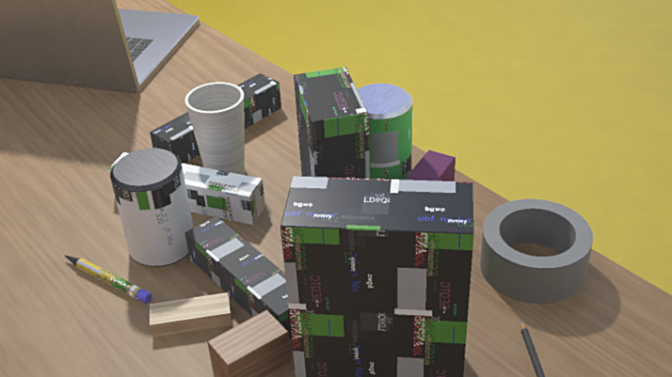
Q1. How much more depth does the cup at pixel (218, 126) have than the spot at (292, 287)? In centimetres, please. Use a full sentence.
A1. The extra depth of the cup at pixel (218, 126) over the spot at (292, 287) is 28.4 cm.

Q2. Depth of the marker at pixel (111, 279) from the viewer? In centimetres, please. Use a full sentence.
A2. The estimated depth of the marker at pixel (111, 279) from the camera is 89.5 cm.

Q3. How far from the camera would you say the block at pixel (249, 352) is? In centimetres, please. Use a full sentence.
A3. In this image, the depth of the block at pixel (249, 352) is roughly 76.7 cm.

Q4. How much greater is the camera distance to the spot at (23, 8) than to the spot at (216, 132)? In centimetres, please. Use a full sentence.
A4. Along the depth axis, the spot at (23, 8) lies beyond the spot at (216, 132) by 18.2 cm.

